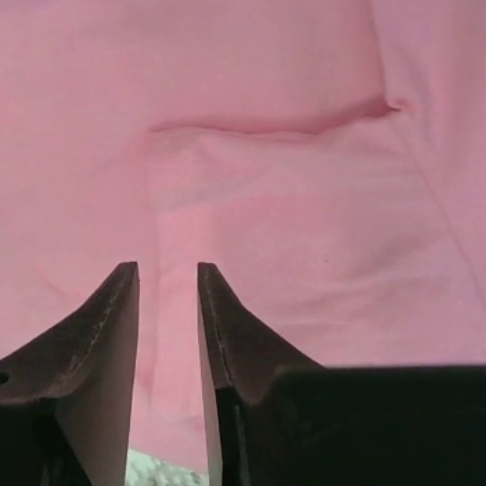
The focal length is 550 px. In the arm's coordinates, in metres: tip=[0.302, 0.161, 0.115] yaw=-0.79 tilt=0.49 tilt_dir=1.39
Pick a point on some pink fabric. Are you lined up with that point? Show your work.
Pink fabric: at (338, 86)
Spot straight below the gripper: (242, 147)
Error right in the picture ≈ 0.037 m
Error up in the picture ≈ 0.030 m
Picture right, in the arm's axes = (cos(yaw), sin(yaw)) = (cos(-0.79), sin(-0.79)) = (0.704, -0.710)
Picture up, in the arm's axes = (-sin(yaw), cos(yaw)) = (0.710, 0.704)
Move = error right × picture right + error up × picture up = 0.037 × (0.704, -0.710) + 0.030 × (0.710, 0.704) = (0.047, -0.005) m
New position = tip + move = (0.302, 0.161) + (0.047, -0.005) = (0.349, 0.156) m
Distance to move = √(0.047² + (-0.005)²) = 0.047 m
Lined up (within 0.02 m)? 0.047 ≥ 0.02, so no
